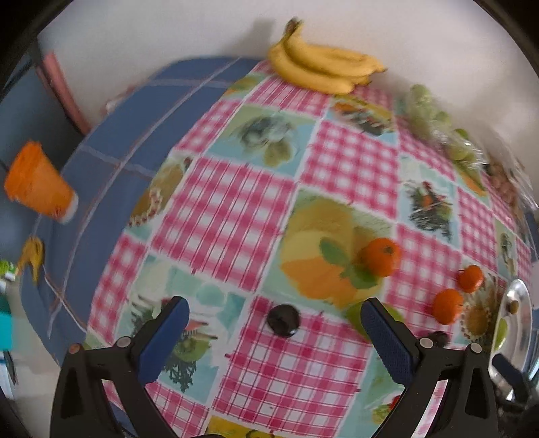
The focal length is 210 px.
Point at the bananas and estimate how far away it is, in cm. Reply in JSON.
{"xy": [323, 68], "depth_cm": 25.1}
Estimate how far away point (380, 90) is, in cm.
31.3
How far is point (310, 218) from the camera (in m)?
0.20
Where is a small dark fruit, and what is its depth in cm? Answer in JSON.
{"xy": [283, 319], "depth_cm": 14.9}
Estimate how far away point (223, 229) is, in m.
0.20
